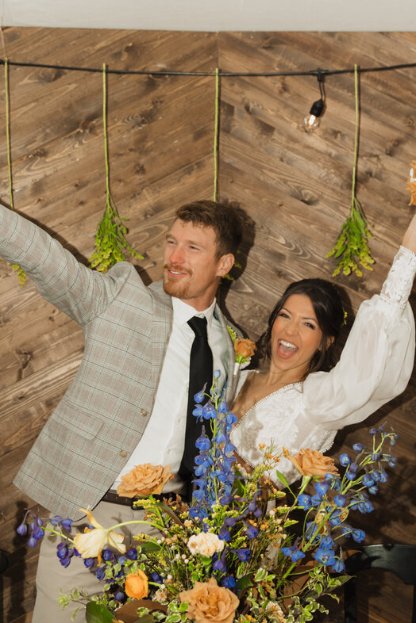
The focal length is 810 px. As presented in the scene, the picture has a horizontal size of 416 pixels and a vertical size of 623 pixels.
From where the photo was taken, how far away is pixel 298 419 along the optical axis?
245cm

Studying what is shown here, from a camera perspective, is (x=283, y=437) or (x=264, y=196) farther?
(x=264, y=196)

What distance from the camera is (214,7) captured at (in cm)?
297

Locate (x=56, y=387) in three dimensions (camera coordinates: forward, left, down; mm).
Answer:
(3020, 566, 287)

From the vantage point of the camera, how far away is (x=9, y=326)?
3.04 metres

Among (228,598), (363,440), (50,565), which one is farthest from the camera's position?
(363,440)

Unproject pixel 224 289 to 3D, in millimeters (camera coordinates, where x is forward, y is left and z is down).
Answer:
(3065, -62, -81)

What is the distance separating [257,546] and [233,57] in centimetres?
227

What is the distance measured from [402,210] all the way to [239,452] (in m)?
1.19

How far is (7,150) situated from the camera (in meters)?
3.09

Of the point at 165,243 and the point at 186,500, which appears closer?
the point at 186,500

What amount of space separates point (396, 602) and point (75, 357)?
1515mm

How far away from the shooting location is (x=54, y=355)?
9.94 ft

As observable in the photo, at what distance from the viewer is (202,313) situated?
265cm

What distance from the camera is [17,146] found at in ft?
10.2

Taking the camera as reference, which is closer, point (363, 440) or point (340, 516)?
point (340, 516)

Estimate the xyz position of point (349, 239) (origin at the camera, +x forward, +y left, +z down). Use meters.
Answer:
(2.98, -0.52, -0.26)

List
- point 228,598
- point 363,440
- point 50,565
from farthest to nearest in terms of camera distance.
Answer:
point 363,440 > point 50,565 > point 228,598

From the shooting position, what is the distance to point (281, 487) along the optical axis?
2.42 metres

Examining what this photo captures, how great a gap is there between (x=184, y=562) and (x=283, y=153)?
211 centimetres

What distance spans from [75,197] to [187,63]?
68cm

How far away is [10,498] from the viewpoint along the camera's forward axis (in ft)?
9.75

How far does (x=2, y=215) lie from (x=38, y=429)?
3.36 feet
